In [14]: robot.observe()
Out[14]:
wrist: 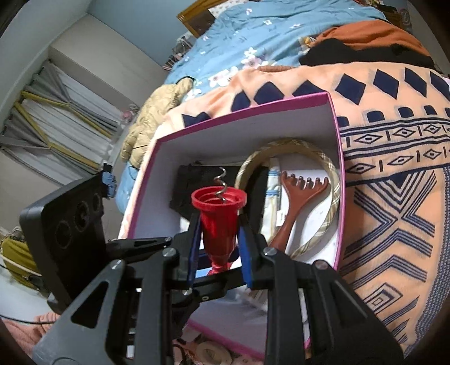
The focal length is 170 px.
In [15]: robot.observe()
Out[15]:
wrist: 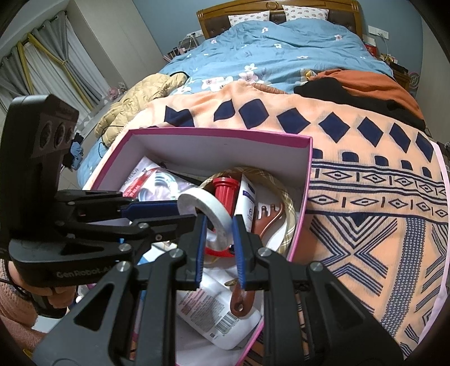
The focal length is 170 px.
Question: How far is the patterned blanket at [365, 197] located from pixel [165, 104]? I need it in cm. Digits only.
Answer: 54.7

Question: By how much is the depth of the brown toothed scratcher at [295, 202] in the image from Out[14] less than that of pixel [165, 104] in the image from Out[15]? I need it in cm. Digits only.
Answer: 28.3

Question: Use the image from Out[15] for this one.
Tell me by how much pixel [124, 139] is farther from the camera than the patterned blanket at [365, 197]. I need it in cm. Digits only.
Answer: 9.4

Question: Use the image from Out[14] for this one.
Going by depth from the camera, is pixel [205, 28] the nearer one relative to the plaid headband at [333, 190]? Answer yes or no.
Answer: No

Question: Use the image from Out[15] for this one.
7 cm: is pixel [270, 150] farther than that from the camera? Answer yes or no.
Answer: Yes

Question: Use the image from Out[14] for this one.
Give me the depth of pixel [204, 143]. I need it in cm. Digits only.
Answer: 28.3

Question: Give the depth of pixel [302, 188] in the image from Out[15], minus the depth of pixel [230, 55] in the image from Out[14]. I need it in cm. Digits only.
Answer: -45.5

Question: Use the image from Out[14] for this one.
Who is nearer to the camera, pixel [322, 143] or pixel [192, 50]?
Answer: pixel [322, 143]

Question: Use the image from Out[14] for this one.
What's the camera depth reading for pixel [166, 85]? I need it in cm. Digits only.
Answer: 89.9

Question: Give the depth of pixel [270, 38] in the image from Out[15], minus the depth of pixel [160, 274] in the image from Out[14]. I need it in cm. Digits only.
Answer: 81.4

